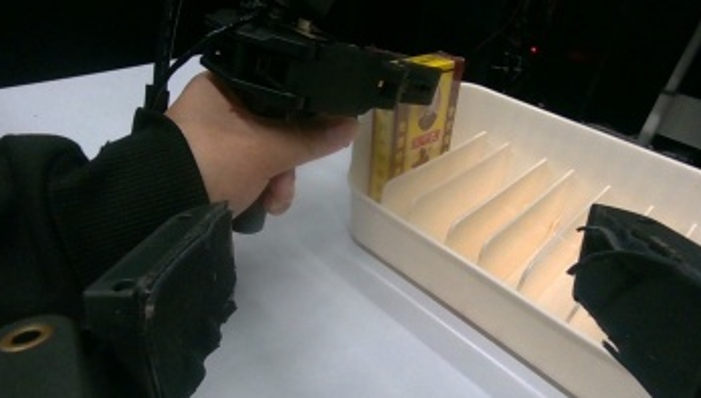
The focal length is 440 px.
Which of the surface at 132,348 and the surface at 73,116 is at the greater distance from the camera?
(a) the surface at 73,116
(b) the surface at 132,348
a
what is distance between the surface at 132,348 and the surface at 73,116
(a) 89.2 centimetres
(b) 47.0 centimetres
b
From where this photo was taken, how far away is the surface at 590,33?
(a) 189.1 centimetres
(b) 46.0 centimetres
(c) 22.7 centimetres
(d) 93.3 centimetres
a
Distance of the surface at 209,285 from the lens?
(a) 14.2 centimetres
(b) 8.0 centimetres
(c) 45.1 centimetres
(d) 25.3 centimetres
b
Depth-wise, which is further back, the surface at 677,67 or the surface at 548,388?
(a) the surface at 548,388
(b) the surface at 677,67
b
Tell me the distance between the camera and the surface at 91,221.
(a) 57.6 centimetres
(b) 18.0 centimetres
(c) 32.2 centimetres
(d) 103.0 centimetres
b
Please estimate how far the surface at 548,388 lies from the surface at 209,285.
(a) 47.6 centimetres
(b) 32.7 centimetres
(c) 69.2 centimetres
(d) 22.5 centimetres
d
